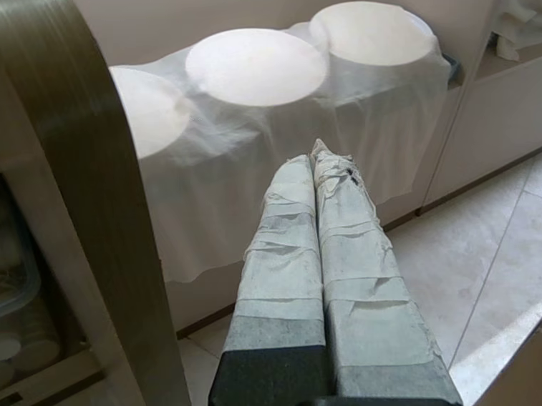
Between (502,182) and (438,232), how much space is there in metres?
0.307

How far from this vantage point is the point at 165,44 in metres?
0.925

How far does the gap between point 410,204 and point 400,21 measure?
1.501 ft

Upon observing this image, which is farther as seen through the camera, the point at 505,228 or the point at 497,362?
the point at 505,228

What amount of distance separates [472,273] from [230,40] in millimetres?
796

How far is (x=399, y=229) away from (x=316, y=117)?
0.572m

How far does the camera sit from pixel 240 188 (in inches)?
30.23

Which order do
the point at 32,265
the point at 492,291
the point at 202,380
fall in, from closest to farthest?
1. the point at 32,265
2. the point at 202,380
3. the point at 492,291

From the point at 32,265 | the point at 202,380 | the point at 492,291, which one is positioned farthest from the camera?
the point at 492,291

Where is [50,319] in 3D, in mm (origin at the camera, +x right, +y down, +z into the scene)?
(-387, 204, 815)

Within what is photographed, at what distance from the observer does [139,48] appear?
902 mm

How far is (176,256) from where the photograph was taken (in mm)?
779

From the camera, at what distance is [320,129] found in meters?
0.795

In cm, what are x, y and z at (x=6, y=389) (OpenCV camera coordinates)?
(-45.4, 32.0, 79.8)

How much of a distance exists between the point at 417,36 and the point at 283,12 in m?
0.302

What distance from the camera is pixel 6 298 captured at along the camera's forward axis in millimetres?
702

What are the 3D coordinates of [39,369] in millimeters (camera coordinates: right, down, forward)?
(-422, 303, 846)

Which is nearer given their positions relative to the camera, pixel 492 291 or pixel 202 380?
pixel 202 380

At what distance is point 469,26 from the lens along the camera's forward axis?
2.863 feet

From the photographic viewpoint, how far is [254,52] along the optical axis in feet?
2.750

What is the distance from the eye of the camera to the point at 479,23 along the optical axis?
0.853 m

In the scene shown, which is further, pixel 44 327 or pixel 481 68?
pixel 481 68

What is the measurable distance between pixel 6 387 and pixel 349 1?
42.35 inches
